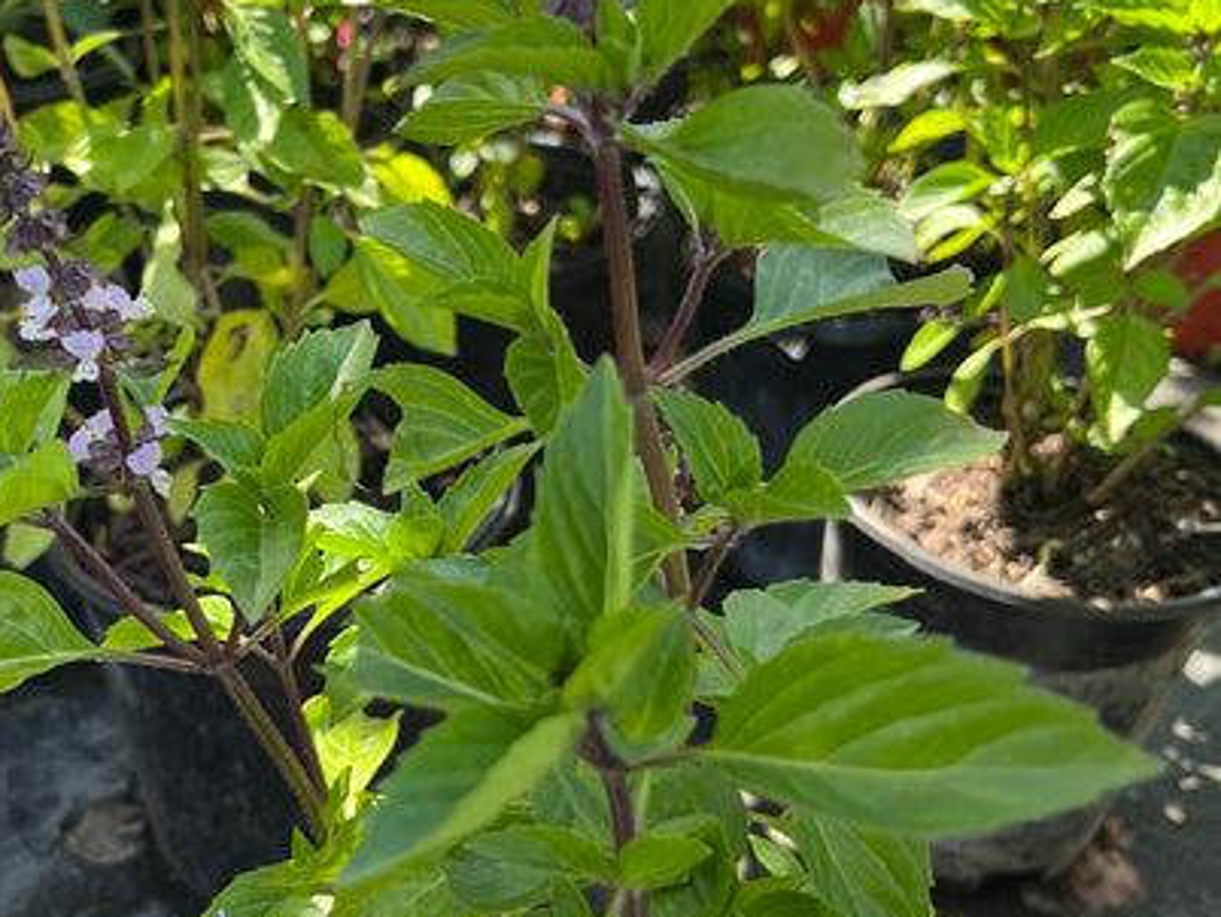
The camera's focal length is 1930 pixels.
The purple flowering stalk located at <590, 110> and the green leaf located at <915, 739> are 13cm apart.
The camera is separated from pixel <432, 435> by 39cm.
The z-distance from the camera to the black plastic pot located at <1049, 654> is 73cm.
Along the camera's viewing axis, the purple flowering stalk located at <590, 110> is 35cm out.
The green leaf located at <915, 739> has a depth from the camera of 29cm.
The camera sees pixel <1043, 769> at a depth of 28cm.
